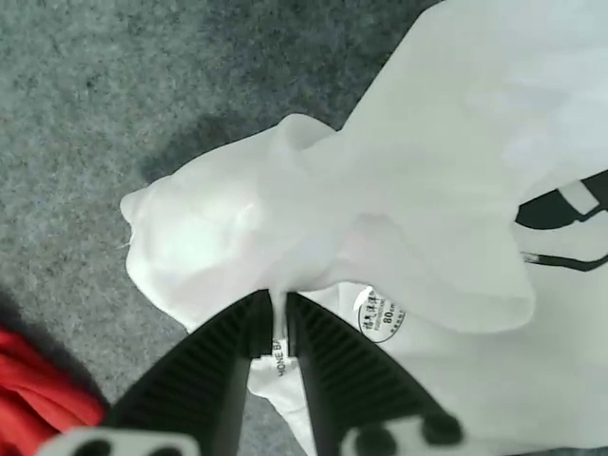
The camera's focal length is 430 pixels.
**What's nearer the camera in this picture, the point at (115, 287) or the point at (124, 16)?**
The point at (124, 16) is closest.

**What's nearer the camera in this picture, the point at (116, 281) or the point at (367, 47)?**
The point at (367, 47) is closest.

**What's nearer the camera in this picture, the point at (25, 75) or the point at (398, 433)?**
The point at (398, 433) is closest.

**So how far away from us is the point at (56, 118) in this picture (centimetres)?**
Close to 18.2 cm.

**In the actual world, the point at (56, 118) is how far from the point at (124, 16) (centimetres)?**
roughly 5.2 cm

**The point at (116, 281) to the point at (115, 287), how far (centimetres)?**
It comes to 0.3 cm.

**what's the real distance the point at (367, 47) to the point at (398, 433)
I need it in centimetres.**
About 14.2 cm apart.

